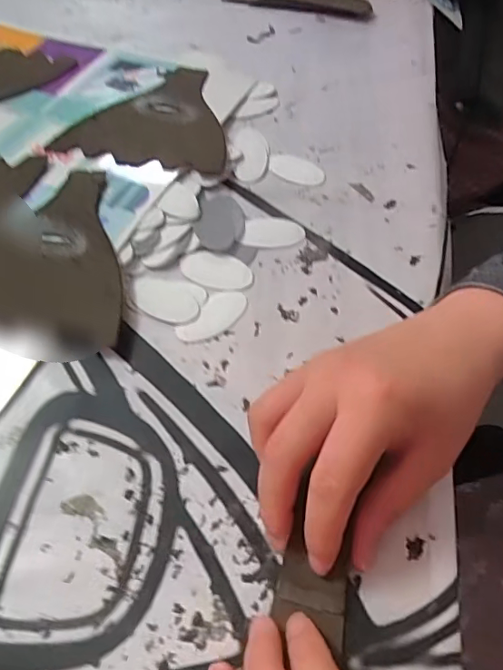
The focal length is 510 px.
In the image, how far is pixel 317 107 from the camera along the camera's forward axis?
44.9 centimetres

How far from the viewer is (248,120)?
0.436m

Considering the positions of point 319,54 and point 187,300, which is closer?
point 187,300

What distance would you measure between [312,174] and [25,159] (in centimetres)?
22.7

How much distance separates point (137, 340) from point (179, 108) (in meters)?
0.233

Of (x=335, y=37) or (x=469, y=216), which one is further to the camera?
(x=469, y=216)

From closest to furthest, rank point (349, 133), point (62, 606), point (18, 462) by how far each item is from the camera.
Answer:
point (62, 606) < point (18, 462) < point (349, 133)

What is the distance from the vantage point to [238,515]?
251 mm

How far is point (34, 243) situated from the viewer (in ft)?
1.153

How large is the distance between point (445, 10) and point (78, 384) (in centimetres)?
60.1

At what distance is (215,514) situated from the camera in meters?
0.252

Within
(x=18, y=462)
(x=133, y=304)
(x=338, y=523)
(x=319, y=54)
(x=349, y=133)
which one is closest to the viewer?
(x=338, y=523)

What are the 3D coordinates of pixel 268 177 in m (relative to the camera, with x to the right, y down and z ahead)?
(0.013, -0.121, 0.394)

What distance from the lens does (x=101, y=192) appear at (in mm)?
374

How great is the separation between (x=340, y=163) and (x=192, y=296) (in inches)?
6.67

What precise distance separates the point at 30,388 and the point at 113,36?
15.98 inches

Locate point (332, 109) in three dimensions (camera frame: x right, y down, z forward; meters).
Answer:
(0.070, -0.195, 0.443)

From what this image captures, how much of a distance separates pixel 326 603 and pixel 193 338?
16.0cm

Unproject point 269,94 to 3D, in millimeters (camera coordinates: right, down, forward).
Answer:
(16, -215, 457)

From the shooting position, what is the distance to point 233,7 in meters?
0.556

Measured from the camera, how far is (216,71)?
0.475 metres

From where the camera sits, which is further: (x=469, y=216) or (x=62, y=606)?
(x=469, y=216)

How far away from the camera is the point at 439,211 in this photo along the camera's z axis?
36.8cm
